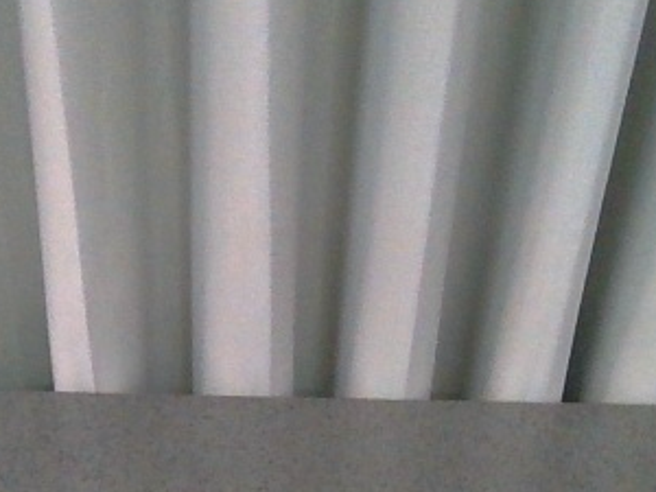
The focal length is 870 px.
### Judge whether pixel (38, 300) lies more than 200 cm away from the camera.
Nope

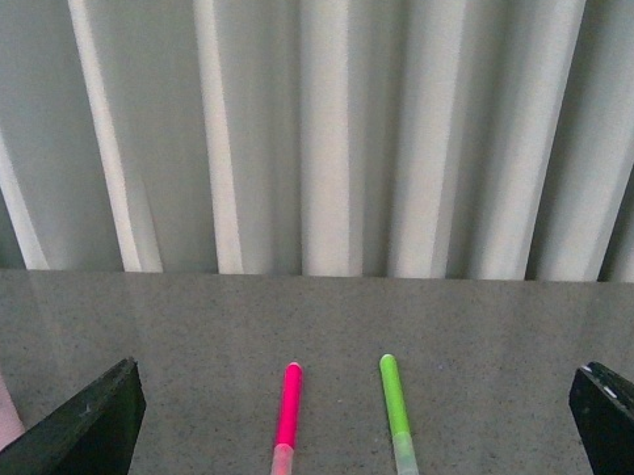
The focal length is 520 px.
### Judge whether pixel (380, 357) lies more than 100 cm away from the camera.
Nope

